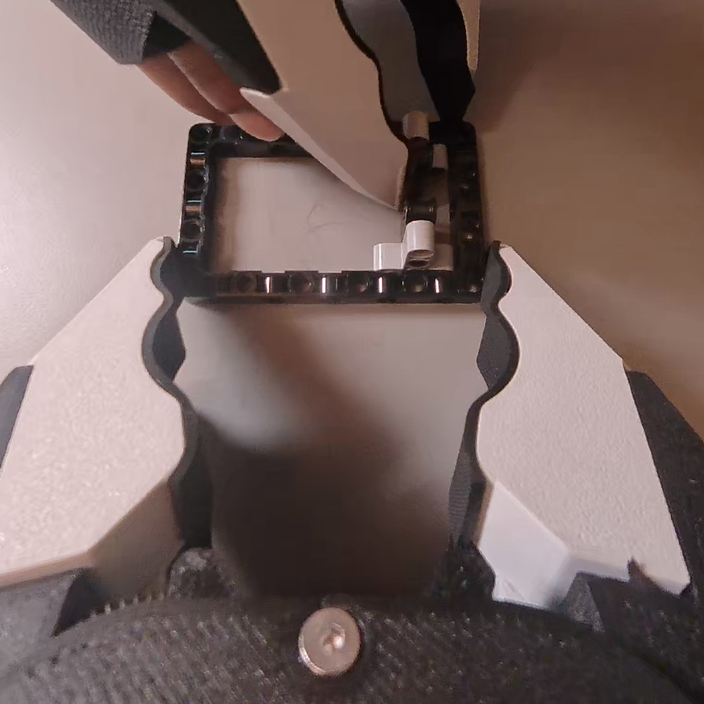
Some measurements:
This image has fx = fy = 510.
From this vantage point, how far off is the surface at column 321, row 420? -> It's about 5.7 in away.
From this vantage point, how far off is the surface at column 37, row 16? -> It's about 6.4 in away.
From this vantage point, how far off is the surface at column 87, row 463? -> It's about 2.9 in away.
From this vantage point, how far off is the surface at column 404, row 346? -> It's about 5.8 in away.
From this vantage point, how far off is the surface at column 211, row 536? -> It's about 5.5 in away.
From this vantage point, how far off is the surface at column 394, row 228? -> It's about 6.0 in away.
